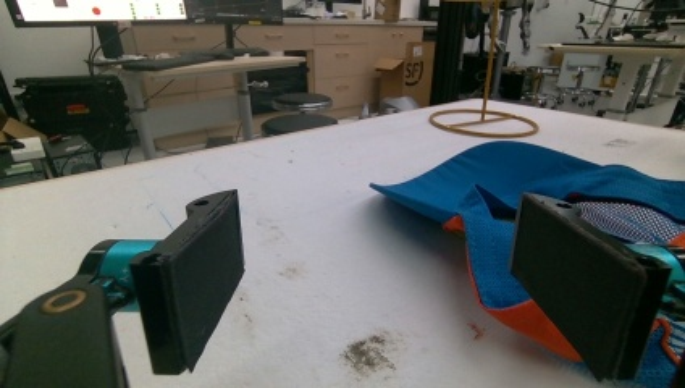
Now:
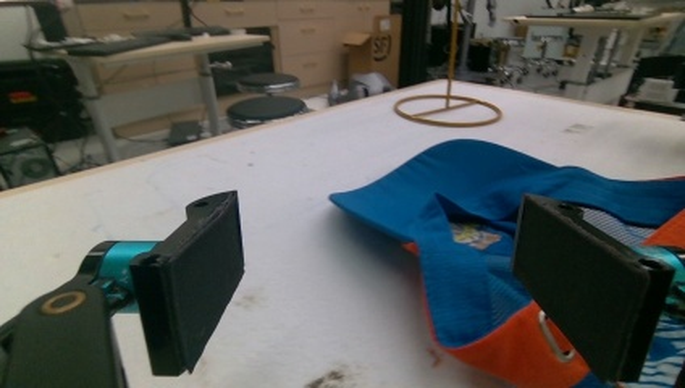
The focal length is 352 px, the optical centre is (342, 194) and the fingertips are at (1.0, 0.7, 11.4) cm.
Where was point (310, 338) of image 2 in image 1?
[352, 306]
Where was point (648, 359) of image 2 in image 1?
out of view
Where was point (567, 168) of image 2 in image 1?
[612, 167]
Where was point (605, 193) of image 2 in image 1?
[652, 191]
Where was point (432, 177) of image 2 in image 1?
[470, 175]
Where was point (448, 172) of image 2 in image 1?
[488, 170]
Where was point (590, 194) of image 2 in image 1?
[637, 192]
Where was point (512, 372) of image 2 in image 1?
[554, 341]
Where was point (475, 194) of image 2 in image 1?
[515, 191]
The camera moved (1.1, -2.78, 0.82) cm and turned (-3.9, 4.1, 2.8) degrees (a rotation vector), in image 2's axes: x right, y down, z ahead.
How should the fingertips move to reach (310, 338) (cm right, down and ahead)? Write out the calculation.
Match in image 1: (352, 306)
Lens distortion: small
With the camera's turn undone = (352, 306) rotated by (3.9, -4.1, -2.8) degrees = (332, 280)
Shift in y = 280 - 338 = -58 px
Pixels from centre = 280 - 194 = 86 px
Depth = (focal length · move down - pixels from centre · move ahead) / shift = (352 · (-2.78) - 86 · 0.82) / (-58) = (-978.56 - 70.52) / (-58) = -1049.08 / (-58) = 18.1 cm
Right of the camera = (x - centre x) · depth / focal length = (310 - 342) · 18.1 / 352 = -1.6 cm
Down from the camera = (y - centre y) · depth / focal length = (338 - 194) · 18.1 / 352 = 7.4 cm
From the fingertips = (right, down, depth) - fingertips = (-1.6, 7.4, 18.1) - (1.0, 0.7, 11.4) = (-2.6, 6.7, 6.7) cm
Between the fingers? no
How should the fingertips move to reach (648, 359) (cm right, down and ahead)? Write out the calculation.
Match in image 1: out of view, so can't triangulate
Estimated depth ≈ 15.9 cm
Right of the camera ≈ 14.0 cm
Down from the camera ≈ 7.5 cm
From the fingertips = (right, down, depth) - fingertips = (14.0, 7.5, 15.9) - (1.0, 0.7, 11.4) = (13.0, 6.8, 4.5) cm
Between the fingers? no
